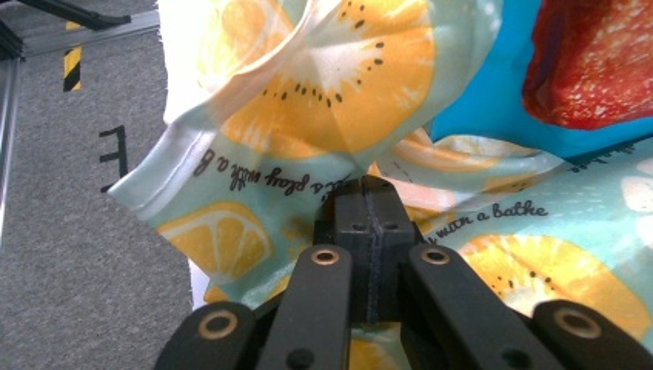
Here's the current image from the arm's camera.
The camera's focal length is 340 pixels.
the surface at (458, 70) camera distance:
10 centimetres.
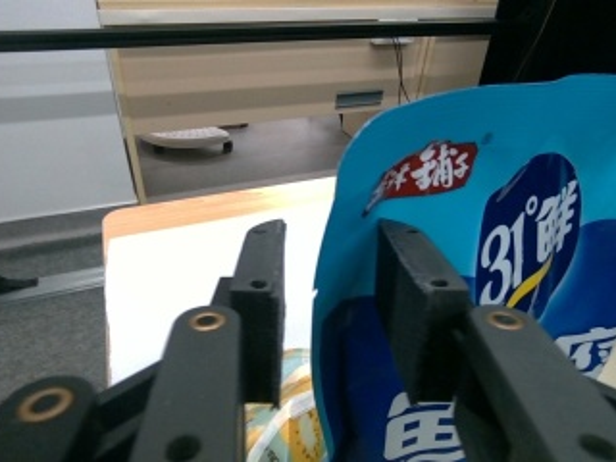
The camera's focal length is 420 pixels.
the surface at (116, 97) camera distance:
129 centimetres.
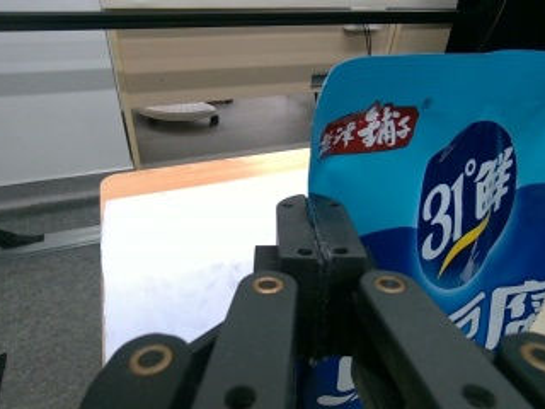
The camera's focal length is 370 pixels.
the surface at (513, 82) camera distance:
13 centimetres.
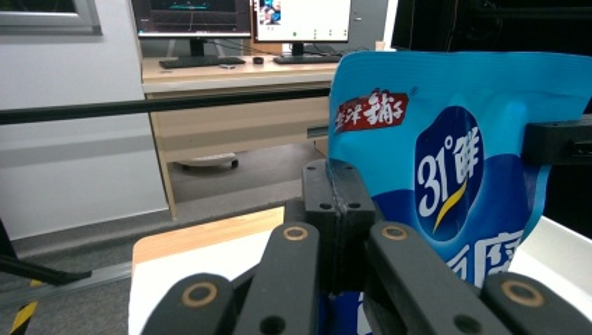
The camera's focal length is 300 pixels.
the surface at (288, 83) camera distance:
151 centimetres.
